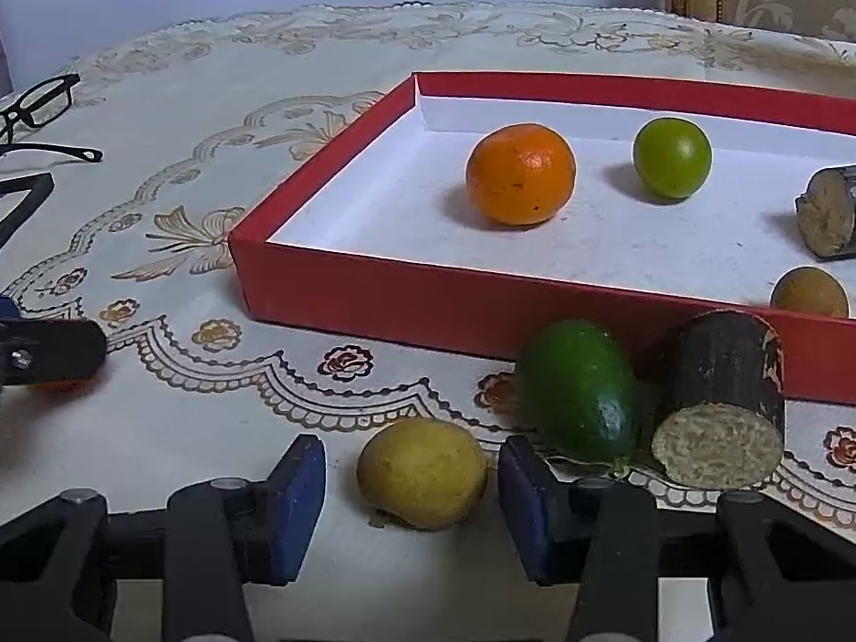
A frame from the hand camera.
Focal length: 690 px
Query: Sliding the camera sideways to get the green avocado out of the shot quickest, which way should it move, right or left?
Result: Left
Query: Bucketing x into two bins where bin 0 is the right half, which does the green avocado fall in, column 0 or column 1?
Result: Column 0
